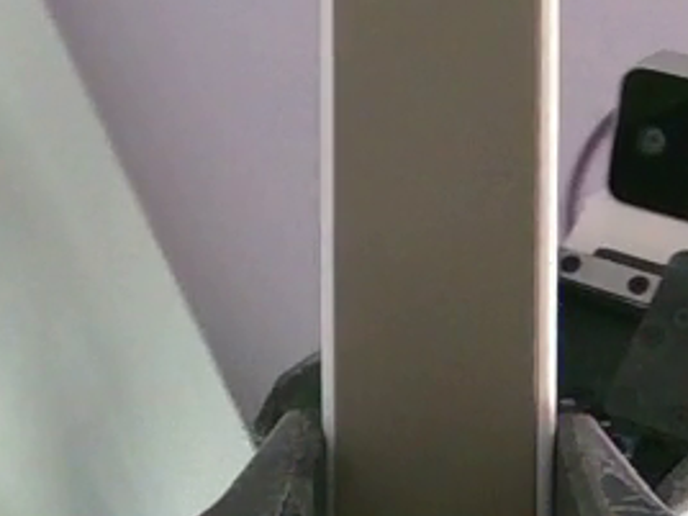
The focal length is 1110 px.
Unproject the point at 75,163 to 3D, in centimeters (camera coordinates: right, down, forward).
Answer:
(-15.9, -5.7, 69.2)

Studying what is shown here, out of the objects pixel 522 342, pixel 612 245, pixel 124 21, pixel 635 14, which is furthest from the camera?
pixel 124 21

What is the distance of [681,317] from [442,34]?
164mm

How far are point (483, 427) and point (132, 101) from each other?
72.1 centimetres

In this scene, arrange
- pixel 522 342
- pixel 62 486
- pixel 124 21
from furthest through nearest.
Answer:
1. pixel 124 21
2. pixel 62 486
3. pixel 522 342

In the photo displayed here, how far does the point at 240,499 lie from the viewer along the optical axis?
0.110 m

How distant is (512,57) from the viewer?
13.0cm

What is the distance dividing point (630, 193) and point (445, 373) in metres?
0.194

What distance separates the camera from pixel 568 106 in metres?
0.765

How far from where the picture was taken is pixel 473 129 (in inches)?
5.18

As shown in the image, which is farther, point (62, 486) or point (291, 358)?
point (291, 358)

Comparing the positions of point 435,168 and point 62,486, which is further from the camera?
point 62,486

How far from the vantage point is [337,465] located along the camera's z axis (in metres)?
0.132

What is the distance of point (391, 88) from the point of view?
13.3cm

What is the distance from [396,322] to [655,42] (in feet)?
2.188

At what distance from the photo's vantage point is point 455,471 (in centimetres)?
13.0

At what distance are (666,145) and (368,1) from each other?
190mm

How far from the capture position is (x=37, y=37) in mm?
711

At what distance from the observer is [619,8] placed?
74.6 cm

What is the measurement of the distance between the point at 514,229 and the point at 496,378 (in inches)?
0.70

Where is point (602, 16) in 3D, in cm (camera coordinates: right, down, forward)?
(17.9, -16.5, 74.9)

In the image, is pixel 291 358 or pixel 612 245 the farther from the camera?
pixel 291 358

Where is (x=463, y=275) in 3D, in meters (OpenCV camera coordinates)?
(0.015, 0.002, 0.131)
